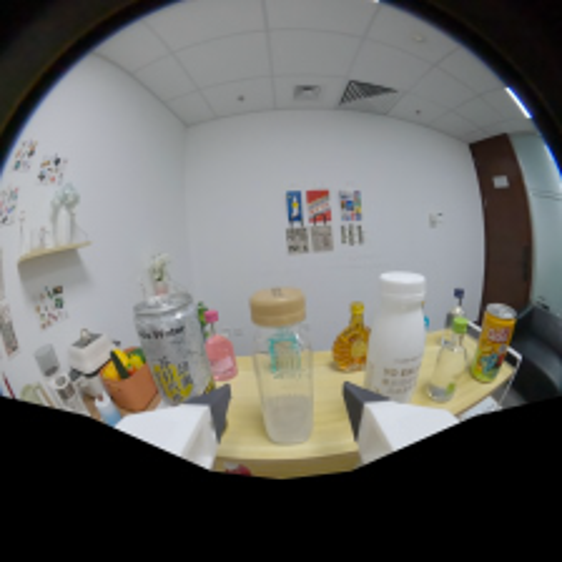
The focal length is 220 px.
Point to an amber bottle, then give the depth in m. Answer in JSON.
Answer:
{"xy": [355, 339], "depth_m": 0.265}

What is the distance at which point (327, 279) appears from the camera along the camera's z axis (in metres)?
1.995

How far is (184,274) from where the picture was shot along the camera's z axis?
1838 mm

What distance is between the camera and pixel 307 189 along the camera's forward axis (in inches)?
72.31

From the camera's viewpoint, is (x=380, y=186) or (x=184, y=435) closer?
(x=184, y=435)

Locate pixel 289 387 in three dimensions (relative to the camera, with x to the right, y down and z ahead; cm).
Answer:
(0.6, 7.5, 14.4)

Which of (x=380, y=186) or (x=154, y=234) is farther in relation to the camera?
(x=380, y=186)

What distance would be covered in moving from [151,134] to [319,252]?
5.810ft

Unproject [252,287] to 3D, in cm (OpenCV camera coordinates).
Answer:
(-26.9, 4.4, 202.2)

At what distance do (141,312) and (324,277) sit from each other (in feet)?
6.300

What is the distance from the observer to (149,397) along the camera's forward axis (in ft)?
1.962

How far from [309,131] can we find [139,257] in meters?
1.818

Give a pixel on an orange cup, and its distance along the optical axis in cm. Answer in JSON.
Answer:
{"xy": [126, 385], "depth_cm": 50.2}

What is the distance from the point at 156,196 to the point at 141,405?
1411 mm

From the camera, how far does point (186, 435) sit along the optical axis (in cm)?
6.4

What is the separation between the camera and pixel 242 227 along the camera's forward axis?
6.278ft

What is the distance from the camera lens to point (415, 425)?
6.1 centimetres

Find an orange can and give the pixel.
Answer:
[493, 342]

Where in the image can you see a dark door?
(505, 229)

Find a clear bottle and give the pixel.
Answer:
(452, 355)

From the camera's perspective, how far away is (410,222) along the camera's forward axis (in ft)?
6.125

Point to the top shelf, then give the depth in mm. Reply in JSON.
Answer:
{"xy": [339, 427], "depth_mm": 179}

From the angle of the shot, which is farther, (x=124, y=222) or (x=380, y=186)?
(x=380, y=186)
